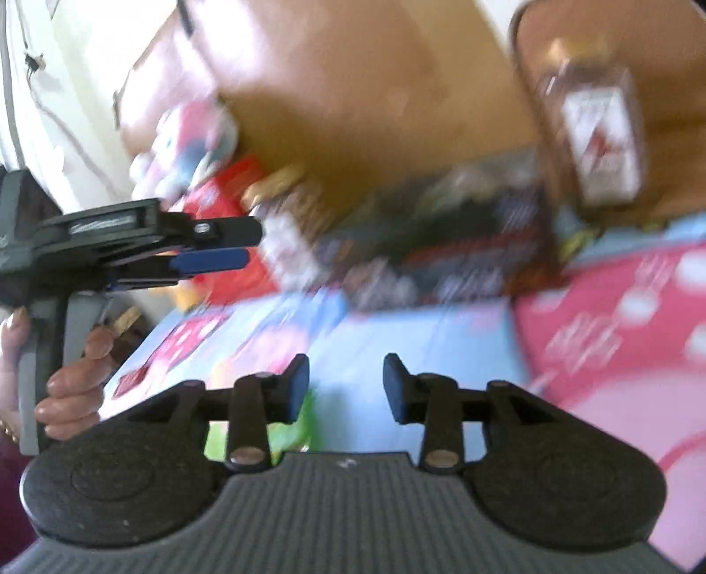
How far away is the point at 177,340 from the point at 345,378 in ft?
1.244

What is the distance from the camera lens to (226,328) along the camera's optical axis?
1.408 feet

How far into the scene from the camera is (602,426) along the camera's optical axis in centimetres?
10.3

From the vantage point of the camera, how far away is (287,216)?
0.374 metres

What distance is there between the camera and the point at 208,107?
1.376ft

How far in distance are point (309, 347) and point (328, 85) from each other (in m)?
0.330

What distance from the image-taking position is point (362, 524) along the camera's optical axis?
40mm

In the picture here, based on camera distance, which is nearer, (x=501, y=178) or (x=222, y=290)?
(x=501, y=178)

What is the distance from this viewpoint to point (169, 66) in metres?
0.440

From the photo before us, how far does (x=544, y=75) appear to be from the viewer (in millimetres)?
203

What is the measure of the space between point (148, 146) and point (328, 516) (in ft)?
2.487

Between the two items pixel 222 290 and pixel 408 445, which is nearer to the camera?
pixel 408 445

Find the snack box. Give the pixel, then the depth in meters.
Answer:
(441, 247), 0.223 meters

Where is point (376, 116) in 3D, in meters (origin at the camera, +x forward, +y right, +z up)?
(0.384, 0.041, 0.214)

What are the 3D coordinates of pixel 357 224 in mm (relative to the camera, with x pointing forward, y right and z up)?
(250, 10, 45)

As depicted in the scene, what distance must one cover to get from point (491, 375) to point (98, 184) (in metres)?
0.915

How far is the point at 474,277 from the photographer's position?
22.2 cm
